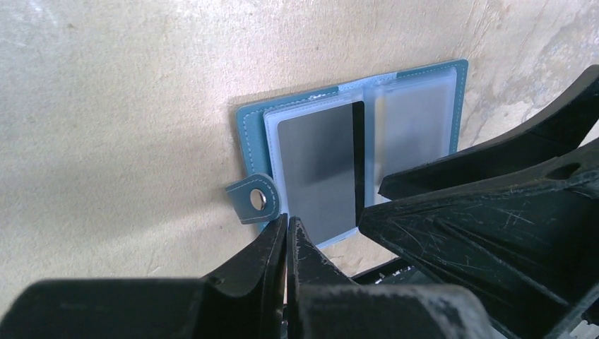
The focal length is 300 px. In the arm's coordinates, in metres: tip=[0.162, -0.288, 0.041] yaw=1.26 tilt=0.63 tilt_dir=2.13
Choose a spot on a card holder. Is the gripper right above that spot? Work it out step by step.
Card holder: pixel (329, 138)
Spot straight below the gripper: (264, 193)
Gap right in the picture ≈ 0.037 m
Gap up in the picture ≈ 0.032 m
Picture right, in the arm's axes = (cos(yaw), sin(yaw)) = (cos(1.26), sin(1.26)) = (0.306, 0.952)
Picture up, in the arm's axes = (-sin(yaw), cos(yaw)) = (-0.952, 0.306)
Move = gap right * picture right + gap up * picture up = 0.037 * (0.306, 0.952) + 0.032 * (-0.952, 0.306) = (-0.019, 0.045) m
Goal = tip + move = (0.162, -0.288) + (-0.019, 0.045) = (0.143, -0.243) m
Length of the move = sqrt((-0.019)^2 + 0.045^2) = 0.049 m
Lined up (within 0.02 m)? 0.049 >= 0.02, so no
